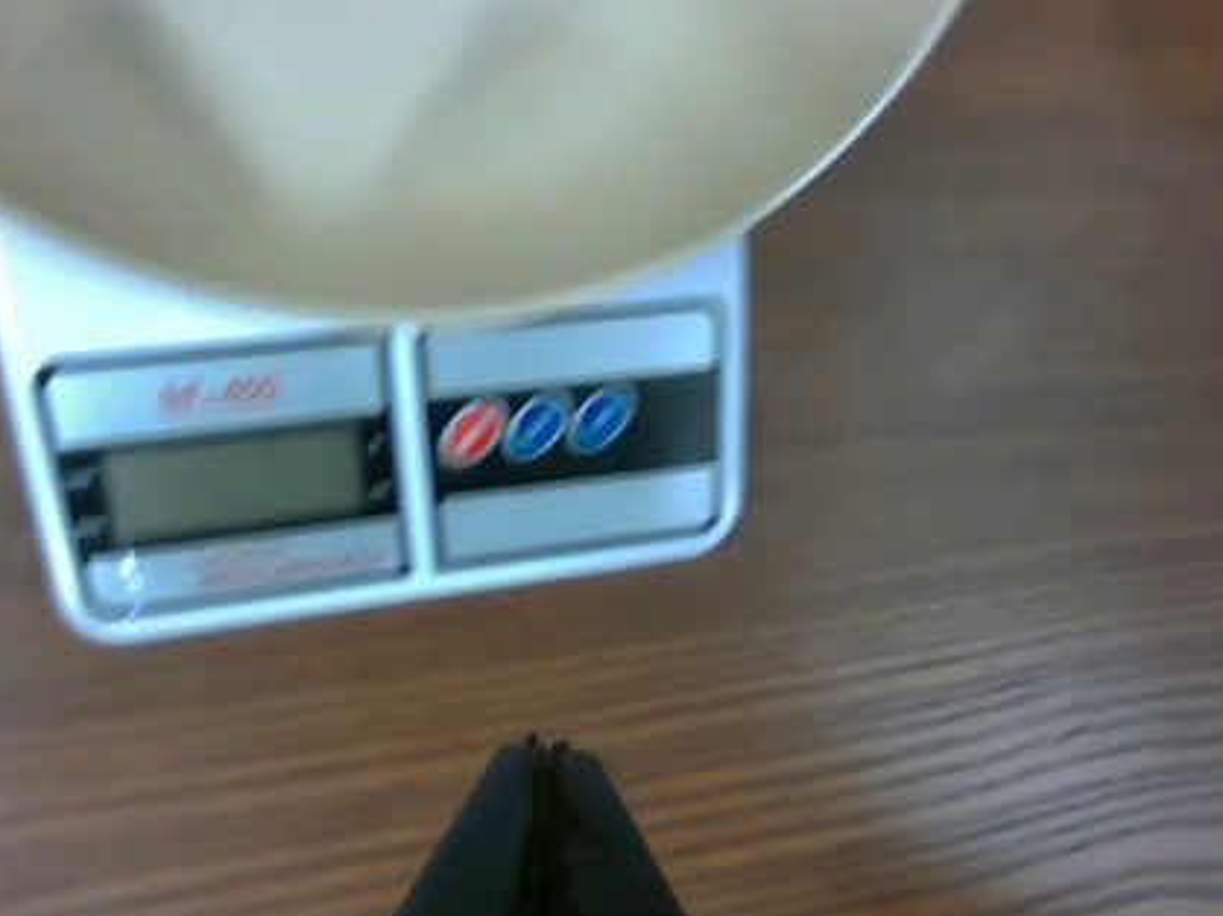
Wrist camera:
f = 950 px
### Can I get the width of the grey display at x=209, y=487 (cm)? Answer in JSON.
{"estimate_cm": 1.9}

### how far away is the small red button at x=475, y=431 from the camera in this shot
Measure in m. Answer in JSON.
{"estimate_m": 0.204}

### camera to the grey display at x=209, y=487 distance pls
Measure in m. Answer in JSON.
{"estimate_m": 0.194}

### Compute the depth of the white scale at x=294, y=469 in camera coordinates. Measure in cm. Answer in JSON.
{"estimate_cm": 19.7}

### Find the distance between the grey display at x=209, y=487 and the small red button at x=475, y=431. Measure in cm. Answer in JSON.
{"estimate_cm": 5.6}

